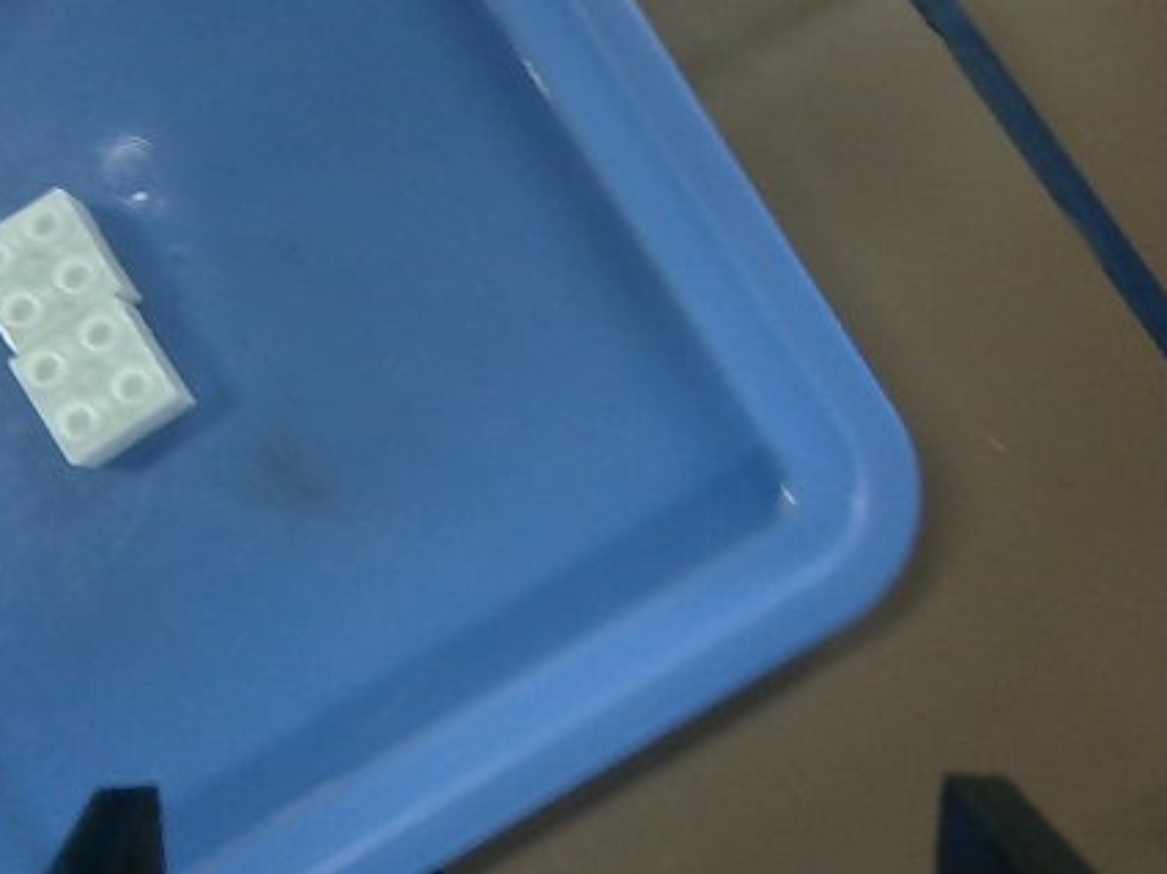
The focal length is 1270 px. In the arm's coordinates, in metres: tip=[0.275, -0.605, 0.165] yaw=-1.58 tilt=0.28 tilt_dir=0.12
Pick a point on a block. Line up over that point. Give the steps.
Block: pixel (99, 379)
Where the gripper would land: (526, 702)
Offset right in the image ≈ -0.103 m
Offset up in the image ≈ 0.080 m
Image right, in the arm's axes = (cos(yaw), sin(yaw)) = (cos(-1.58), sin(-1.58)) = (-0.009, -1.000)
Image up, in the arm's axes = (-sin(yaw), cos(yaw)) = (1.000, -0.009)
Move = offset right × image right + offset up × image up = -0.103 × (-0.009, -1.000) + 0.080 × (1.000, -0.009) = (0.081, 0.102) m
Target = tip + move = (0.275, -0.605) + (0.081, 0.102) = (0.356, -0.503) m
Length of the move = √(0.081² + 0.102²) = 0.130 m
Lined up already (within 0.02 m)? 0.130 ≥ 0.02, so no
